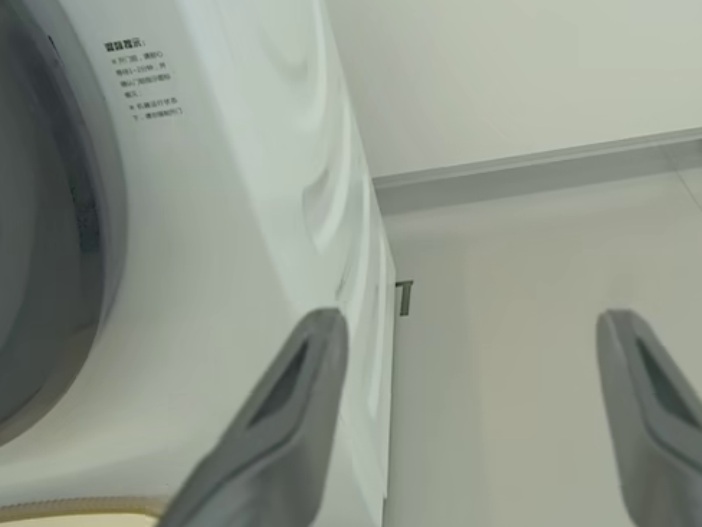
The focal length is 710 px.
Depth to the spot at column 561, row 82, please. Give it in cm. Approx. 97.3 cm
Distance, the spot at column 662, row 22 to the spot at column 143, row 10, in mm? Approx. 766 mm
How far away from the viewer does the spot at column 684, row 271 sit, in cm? Approx. 84.0 cm
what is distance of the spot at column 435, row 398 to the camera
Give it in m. Approx. 0.761 m
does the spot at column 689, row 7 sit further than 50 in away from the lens Nope
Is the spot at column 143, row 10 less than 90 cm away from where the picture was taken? Yep
